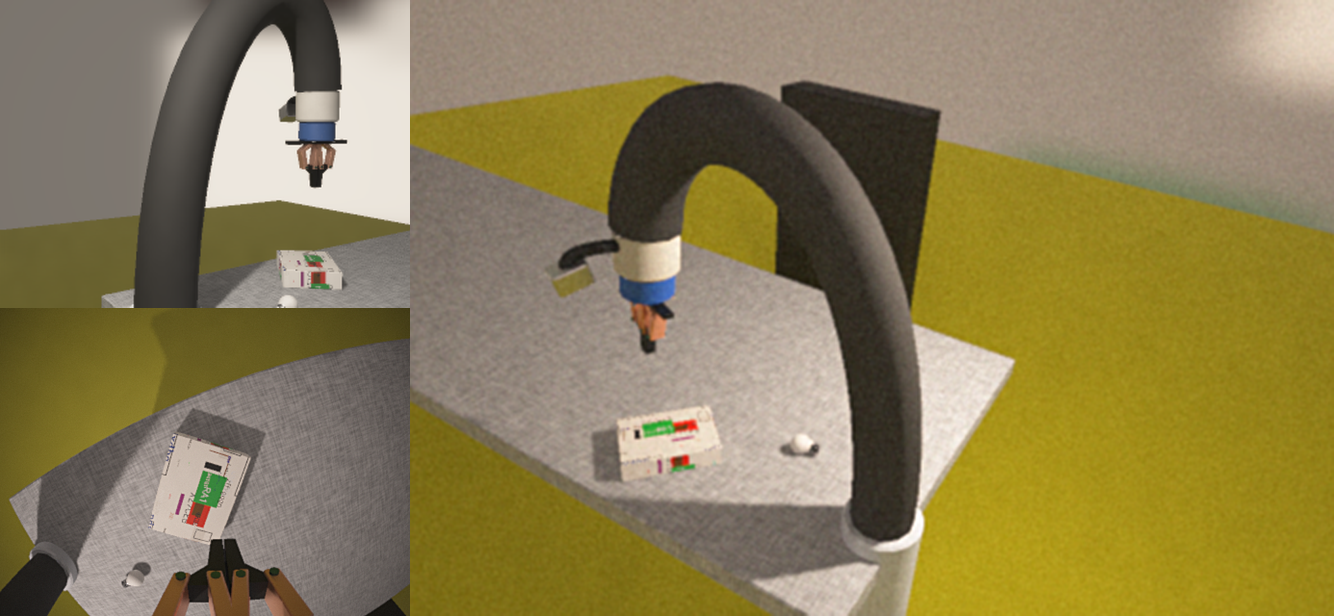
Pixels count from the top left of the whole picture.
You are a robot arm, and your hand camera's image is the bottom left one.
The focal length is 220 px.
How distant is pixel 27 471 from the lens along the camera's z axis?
1.06 m

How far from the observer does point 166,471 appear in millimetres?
224

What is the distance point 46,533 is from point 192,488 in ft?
0.81

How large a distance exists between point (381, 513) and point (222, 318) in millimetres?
1054

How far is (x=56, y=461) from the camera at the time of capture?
1.05 meters

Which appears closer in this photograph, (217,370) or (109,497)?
(109,497)

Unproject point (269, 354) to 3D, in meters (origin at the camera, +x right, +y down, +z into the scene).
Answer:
(0.322, -0.538, 0.975)

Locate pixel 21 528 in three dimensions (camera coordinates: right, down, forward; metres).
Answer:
(-1.325, 0.453, 1.138)

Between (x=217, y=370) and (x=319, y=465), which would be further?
(x=217, y=370)

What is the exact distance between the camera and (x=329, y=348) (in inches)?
37.97

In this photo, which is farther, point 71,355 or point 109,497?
point 71,355

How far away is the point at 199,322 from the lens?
93.4 cm

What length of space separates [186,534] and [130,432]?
0.437ft

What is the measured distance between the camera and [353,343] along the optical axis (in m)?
0.95

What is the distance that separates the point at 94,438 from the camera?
3.401ft

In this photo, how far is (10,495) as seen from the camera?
108.5 centimetres

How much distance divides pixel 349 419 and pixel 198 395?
0.649ft

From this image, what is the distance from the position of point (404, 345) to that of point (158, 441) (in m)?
0.41

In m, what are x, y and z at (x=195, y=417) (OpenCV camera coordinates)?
(-0.010, -0.048, 0.239)

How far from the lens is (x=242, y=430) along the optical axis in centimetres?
24.3

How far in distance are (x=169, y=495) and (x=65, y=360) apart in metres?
1.17
